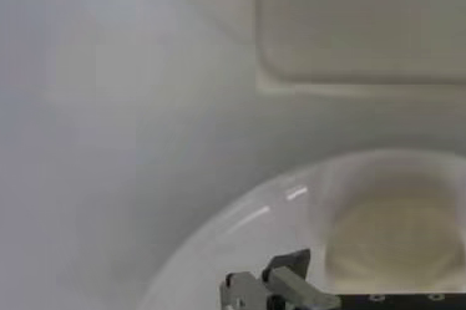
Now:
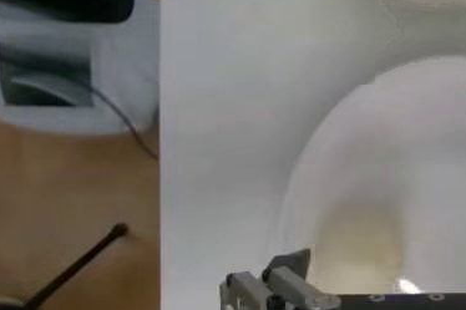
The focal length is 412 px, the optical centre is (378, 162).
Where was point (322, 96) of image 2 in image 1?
[186, 200]
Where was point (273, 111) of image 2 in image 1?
[107, 225]
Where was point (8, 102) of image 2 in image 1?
out of view
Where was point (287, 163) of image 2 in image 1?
[129, 306]
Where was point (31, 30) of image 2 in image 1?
out of view
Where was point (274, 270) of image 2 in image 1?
on the gripper
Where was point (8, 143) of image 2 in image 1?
out of view
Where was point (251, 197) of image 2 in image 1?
out of view
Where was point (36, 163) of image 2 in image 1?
out of view
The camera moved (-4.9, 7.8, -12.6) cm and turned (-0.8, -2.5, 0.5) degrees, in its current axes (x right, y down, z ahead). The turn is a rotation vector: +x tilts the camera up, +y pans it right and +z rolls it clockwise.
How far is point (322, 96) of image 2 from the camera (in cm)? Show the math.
Same point in image 1: (186, 200)
Lens distortion: small
Corrected for the turn = (186, 200) rotated by (0.8, 2.5, -0.5) degrees = (208, 195)
Parallax in x = 208 − 322 = -114 px
Pixels from centre = 208 − 378 = -170 px
Depth = (focal length × move right − pixels from centre × move ahead) / parallax = (412 × (-4.9) − (-170) × (-12.6)) / (-114) = (-2018.8 − 2142) / (-114) = -4160.8 / (-114) = 36.5 cm
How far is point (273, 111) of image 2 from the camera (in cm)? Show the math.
Same point in image 1: (107, 225)
Lens distortion: small
Corrected for the turn = (107, 225) rotated by (0.8, 2.5, -0.5) degrees = (133, 220)
Parallax in x = 133 − 273 = -140 px
Pixels from centre = 133 − 378 = -245 px
Depth = (focal length × move right − pixels from centre × move ahead) / parallax = (412 × (-4.9) − (-245) × (-12.6)) / (-140) = (-2018.8 − 3087) / (-140) = -5105.8 / (-140) = 36.5 cm
